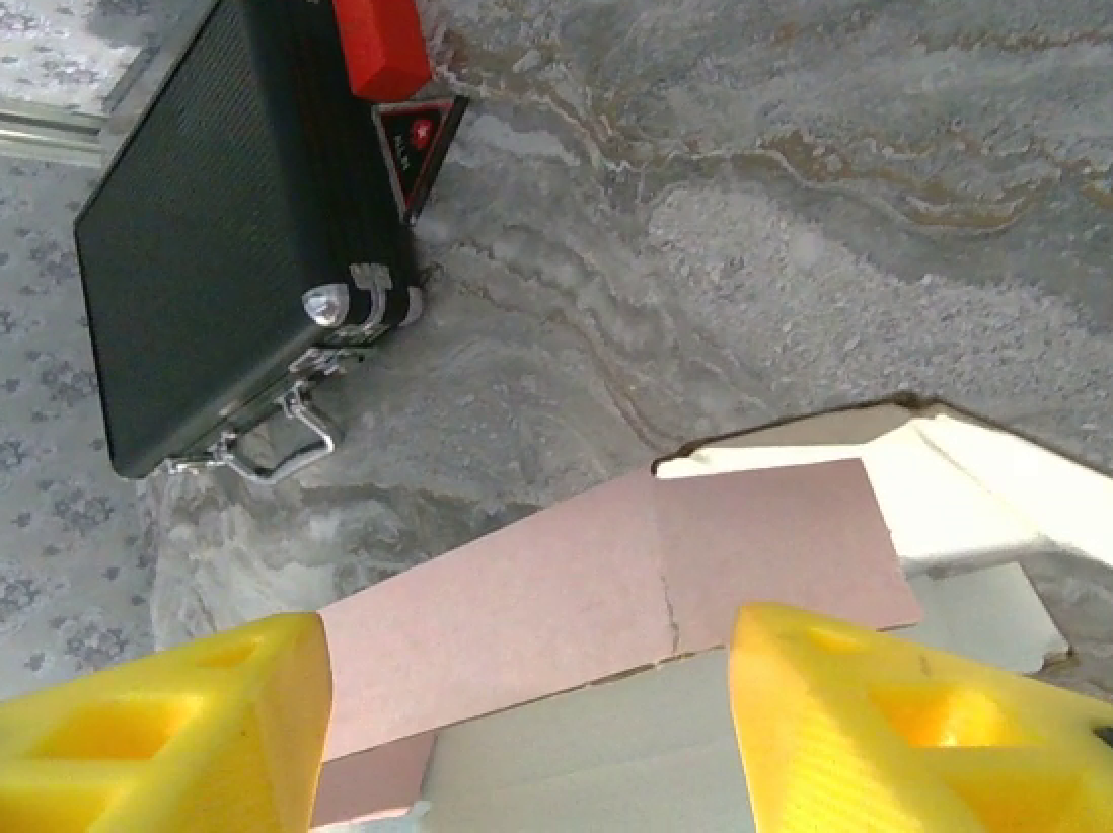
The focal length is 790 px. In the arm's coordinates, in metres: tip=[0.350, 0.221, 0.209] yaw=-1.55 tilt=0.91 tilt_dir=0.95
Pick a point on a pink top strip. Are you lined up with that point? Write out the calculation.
Pink top strip: at (621, 592)
Going straight down, the gripper lands at: (631, 612)
Offset right in the image ≈ -0.003 m
Offset up in the image ≈ 0.002 m
Image right, in the arm's axes = (cos(yaw), sin(yaw)) = (cos(-1.55), sin(-1.55)) = (0.021, -1.000)
Image up, in the arm's axes = (-sin(yaw), cos(yaw)) = (1.000, 0.021)
Move = offset right × image right + offset up × image up = -0.003 × (0.021, -1.000) + 0.002 × (1.000, 0.021) = (0.002, 0.003) m
New position = tip + move = (0.350, 0.221) + (0.002, 0.003) = (0.352, 0.224) m
Length of the move = √(0.002² + 0.003²) = 0.004 m
Lined up (within 0.02 m)? 0.004 < 0.02, so yes
